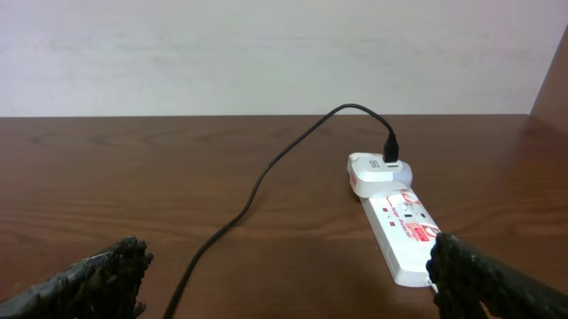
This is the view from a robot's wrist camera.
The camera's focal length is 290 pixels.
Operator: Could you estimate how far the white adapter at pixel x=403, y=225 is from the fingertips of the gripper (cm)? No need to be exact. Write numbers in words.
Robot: Twenty-five centimetres
